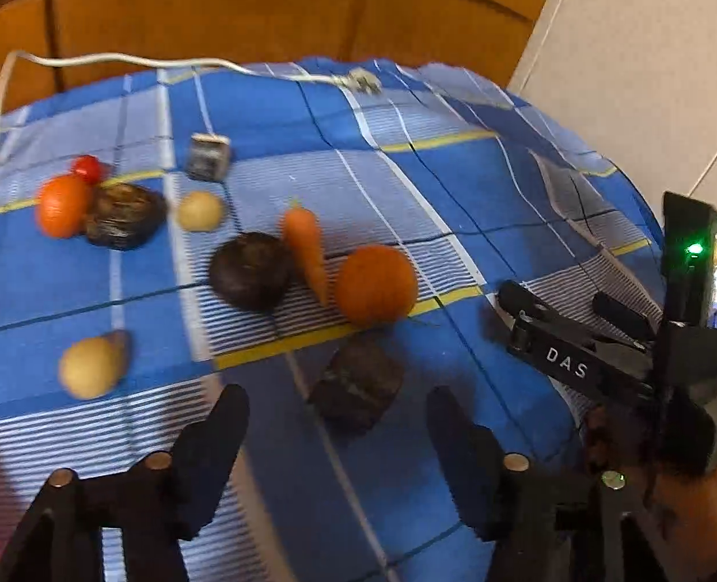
Input: Estimate how far from the lens pixel (398, 93) is. Use centimetres. Number only.
Output: 38.7
Input: Of pixel (371, 403) and pixel (168, 477), which one is farther from the camera?
Output: pixel (371, 403)
Input: Give me the depth of pixel (564, 396). Use centimetres. Number only.
Output: 17.9
